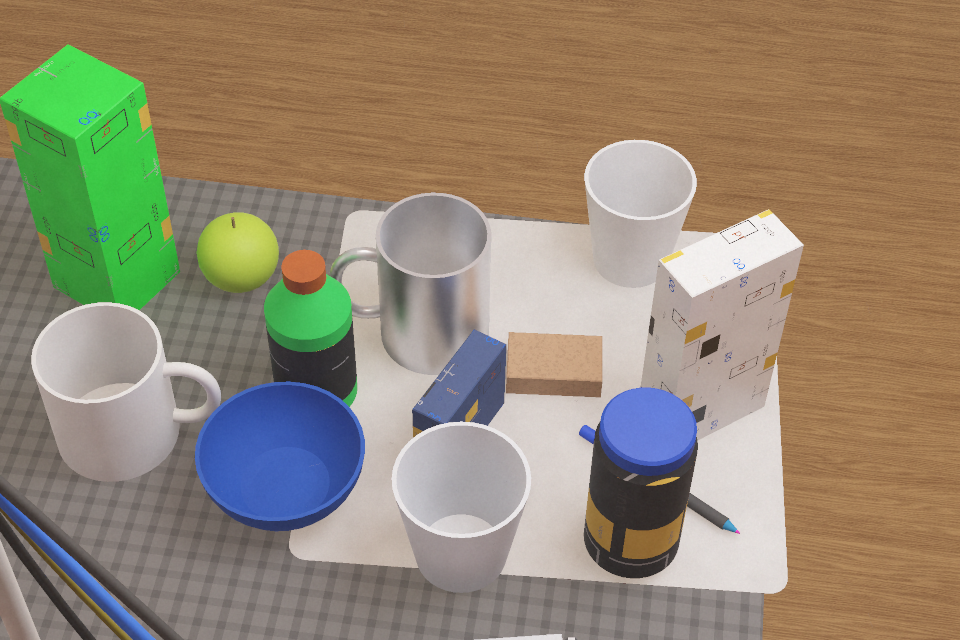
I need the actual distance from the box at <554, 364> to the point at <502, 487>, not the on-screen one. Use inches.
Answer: 5.4 in.
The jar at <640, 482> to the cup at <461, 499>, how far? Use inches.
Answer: 6.3 in.
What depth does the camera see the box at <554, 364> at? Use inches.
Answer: 48.3 in.
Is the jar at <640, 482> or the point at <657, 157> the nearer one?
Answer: The jar at <640, 482>.
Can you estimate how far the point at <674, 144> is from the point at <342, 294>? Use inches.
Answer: 51.9 in.
